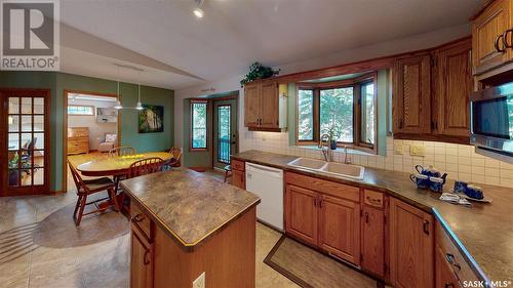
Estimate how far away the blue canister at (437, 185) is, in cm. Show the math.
Edges: (429, 183), (444, 183)
Real size ≈ 11.8 cm
Size in pixels = 444 − 429 = 15 px
Focal length ≈ 190 px
Distance from the camera = focal length × real size / size in pixels = 190 × 11.8 / 15 = 149.5 cm
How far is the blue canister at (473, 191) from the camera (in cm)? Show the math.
Edges: (463, 189), (484, 195)
Real size ≈ 15.0 cm
Size in pixels = √((484 − 463)² + (195 − 189)²) = 22 px
Distance from the camera = focal length × real size / size in pixels = 190 × 15.0 / 22 = 129.5 cm
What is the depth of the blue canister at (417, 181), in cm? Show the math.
Edges: (409, 177), (428, 177)
Real size ≈ 15.4 cm
Size in pixels = 428 − 409 = 19 px
Distance from the camera = focal length × real size / size in pixels = 190 × 15.4 / 19 = 154.0 cm
